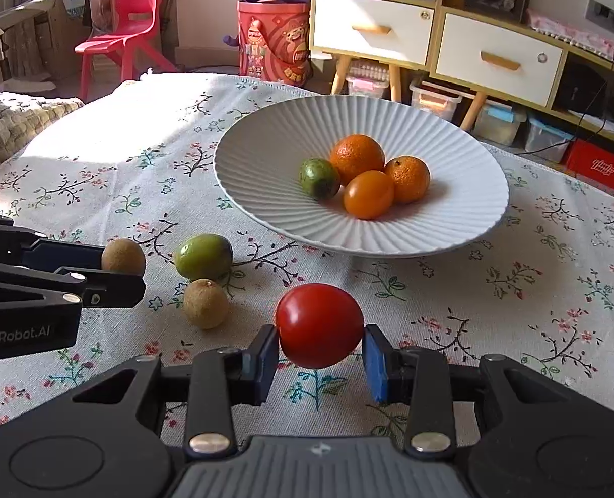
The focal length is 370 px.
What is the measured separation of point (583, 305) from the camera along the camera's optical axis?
21.5 centimetres

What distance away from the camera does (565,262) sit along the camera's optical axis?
247mm

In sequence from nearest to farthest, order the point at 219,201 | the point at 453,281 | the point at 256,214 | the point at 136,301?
the point at 136,301, the point at 256,214, the point at 453,281, the point at 219,201

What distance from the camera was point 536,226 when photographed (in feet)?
0.914

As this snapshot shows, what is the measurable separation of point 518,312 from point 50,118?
0.542 meters

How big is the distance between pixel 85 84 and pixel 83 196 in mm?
1357

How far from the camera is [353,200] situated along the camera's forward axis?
0.246m

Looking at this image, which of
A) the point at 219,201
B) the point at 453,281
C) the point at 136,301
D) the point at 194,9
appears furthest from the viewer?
the point at 194,9

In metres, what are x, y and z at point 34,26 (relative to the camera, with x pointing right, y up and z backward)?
(-1.466, 1.176, -1.323)

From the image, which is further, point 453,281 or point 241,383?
point 453,281

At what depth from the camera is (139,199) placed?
269mm

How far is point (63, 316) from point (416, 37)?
1124 mm

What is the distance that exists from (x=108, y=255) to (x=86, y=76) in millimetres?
1487

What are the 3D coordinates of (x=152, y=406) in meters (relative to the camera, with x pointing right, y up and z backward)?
(-0.035, -0.036, -0.075)

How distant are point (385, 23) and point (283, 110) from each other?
0.870m

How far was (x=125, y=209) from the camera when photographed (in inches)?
10.38

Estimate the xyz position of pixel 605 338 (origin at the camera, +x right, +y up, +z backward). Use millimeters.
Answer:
(205, -63, -192)

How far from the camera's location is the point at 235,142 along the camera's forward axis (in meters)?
0.269

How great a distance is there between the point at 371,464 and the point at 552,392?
4.6 cm

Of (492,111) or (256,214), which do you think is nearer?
(256,214)

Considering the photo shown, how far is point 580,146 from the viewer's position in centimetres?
95.4

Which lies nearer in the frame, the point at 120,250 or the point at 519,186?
the point at 120,250

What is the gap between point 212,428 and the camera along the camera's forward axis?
0.061 m
